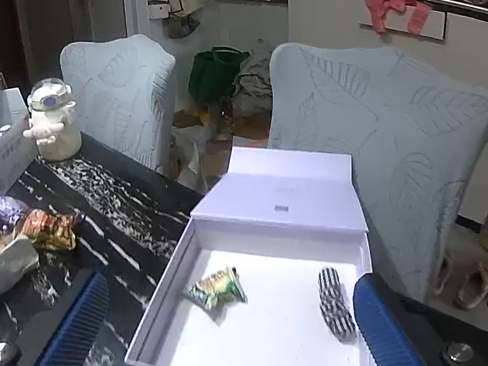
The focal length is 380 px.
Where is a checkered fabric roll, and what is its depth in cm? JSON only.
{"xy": [336, 309], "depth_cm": 37.1}
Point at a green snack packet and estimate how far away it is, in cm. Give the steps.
Position in the image: (216, 289)
Endpoints: (196, 305), (239, 282)
Apparent span = √((239 − 196)² + (305 − 282)²) = 49 px
Real span ≈ 5.7 cm
Distance from the camera = focal length × real span / apparent span = 380 × 5.7 / 49 = 44.2 cm
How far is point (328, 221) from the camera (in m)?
0.461
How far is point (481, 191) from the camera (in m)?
1.442
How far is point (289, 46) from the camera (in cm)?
71.8
